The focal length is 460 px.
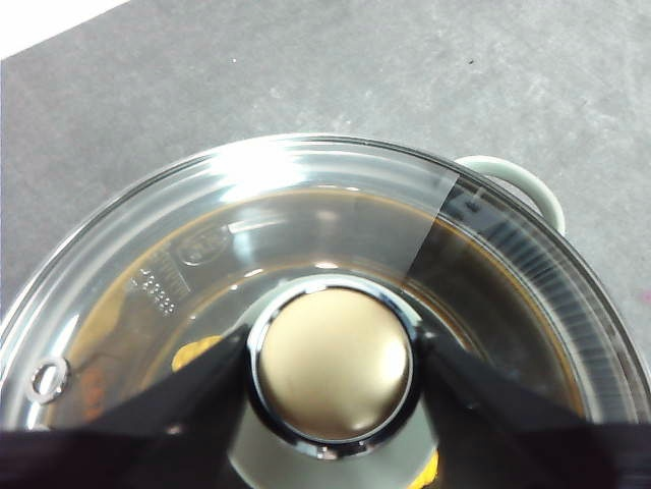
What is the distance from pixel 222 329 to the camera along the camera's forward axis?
0.225 metres

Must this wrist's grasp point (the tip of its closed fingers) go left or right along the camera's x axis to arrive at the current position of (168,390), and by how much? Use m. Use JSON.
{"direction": "left", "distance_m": 0.032}

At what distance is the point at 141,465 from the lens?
0.237ft

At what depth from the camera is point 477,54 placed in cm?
45.6

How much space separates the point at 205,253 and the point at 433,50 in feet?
1.141

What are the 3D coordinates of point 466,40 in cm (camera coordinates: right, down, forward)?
(13.4, -20.6, 46.6)

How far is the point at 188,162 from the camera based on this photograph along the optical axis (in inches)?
8.55

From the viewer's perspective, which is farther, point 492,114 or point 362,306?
point 492,114

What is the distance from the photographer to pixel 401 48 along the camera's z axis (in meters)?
0.457

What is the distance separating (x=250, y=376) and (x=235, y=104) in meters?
0.350

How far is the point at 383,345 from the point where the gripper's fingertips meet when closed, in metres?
0.027

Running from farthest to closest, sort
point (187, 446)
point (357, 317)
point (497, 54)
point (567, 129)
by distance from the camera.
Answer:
1. point (497, 54)
2. point (567, 129)
3. point (357, 317)
4. point (187, 446)

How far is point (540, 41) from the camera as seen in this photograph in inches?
18.41

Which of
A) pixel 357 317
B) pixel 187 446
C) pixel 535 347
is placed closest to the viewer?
pixel 187 446

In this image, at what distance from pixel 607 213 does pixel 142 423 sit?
39.3 centimetres

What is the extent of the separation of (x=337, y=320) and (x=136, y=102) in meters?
0.377

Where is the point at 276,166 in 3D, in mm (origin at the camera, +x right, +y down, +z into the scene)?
(-27, -38, 221)

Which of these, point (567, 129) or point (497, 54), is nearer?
point (567, 129)

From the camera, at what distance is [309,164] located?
223 millimetres

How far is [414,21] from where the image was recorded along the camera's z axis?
18.77 inches

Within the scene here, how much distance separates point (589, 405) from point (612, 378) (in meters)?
0.014

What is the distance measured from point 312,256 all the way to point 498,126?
10.33 inches

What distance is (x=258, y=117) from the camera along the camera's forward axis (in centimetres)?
40.8

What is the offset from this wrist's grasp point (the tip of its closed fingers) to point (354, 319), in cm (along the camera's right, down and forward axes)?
(0.5, -0.9, -2.1)

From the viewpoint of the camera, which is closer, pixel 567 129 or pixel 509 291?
pixel 509 291

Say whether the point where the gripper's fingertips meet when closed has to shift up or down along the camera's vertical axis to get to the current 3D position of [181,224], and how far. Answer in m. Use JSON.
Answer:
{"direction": "up", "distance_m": 0.036}

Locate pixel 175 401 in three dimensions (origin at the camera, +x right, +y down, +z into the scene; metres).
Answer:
(-0.030, 0.029, 0.087)
